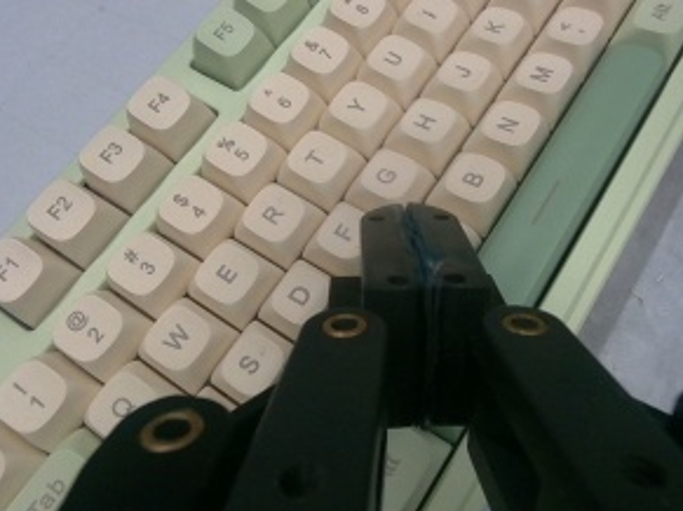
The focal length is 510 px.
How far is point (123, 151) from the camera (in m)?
0.133
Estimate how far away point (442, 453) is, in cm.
10.8
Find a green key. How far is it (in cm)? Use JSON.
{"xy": [233, 48], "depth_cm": 14.3}
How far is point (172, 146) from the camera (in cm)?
13.8
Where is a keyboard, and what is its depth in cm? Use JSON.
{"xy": [501, 111], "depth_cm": 13.3}
